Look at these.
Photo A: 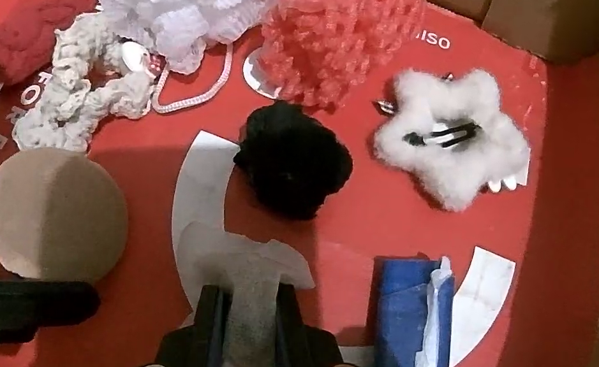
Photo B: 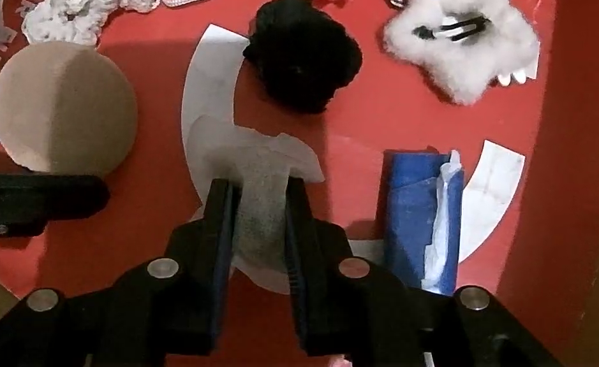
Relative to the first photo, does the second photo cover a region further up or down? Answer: down
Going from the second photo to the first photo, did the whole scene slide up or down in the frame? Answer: down
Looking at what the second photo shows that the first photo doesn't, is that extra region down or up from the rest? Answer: down
